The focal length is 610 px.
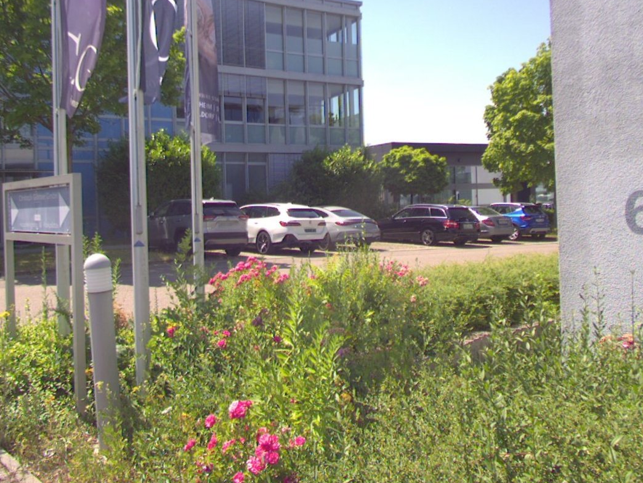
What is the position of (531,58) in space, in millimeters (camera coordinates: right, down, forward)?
(9200, -7784, 26963)

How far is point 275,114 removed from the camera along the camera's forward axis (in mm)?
35457

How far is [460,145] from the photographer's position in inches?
1926

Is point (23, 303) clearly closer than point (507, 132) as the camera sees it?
Yes

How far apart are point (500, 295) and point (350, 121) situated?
2496cm

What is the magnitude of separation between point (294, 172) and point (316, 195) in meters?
1.60

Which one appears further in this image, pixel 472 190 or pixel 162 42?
pixel 472 190

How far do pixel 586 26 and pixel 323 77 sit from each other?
25920 millimetres

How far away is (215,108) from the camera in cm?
686

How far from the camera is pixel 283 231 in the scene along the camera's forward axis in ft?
58.4

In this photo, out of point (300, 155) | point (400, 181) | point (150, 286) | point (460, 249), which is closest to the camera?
point (150, 286)

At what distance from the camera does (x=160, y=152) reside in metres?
21.7

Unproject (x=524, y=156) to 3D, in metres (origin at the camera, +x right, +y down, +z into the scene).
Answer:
(9.39, -3.85, 28.86)

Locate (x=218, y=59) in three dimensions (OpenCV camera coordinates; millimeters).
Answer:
(-1190, -2030, 6873)

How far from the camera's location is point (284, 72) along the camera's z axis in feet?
98.7

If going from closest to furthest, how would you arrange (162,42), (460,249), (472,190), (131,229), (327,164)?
(131,229)
(162,42)
(460,249)
(327,164)
(472,190)

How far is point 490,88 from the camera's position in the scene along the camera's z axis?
93.9ft

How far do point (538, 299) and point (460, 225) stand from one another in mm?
12652

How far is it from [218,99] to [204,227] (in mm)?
1516

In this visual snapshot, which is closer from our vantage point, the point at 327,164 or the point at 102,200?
the point at 102,200

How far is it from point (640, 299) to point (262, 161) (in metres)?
25.0

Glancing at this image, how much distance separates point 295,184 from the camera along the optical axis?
27349 millimetres

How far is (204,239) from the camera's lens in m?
6.56
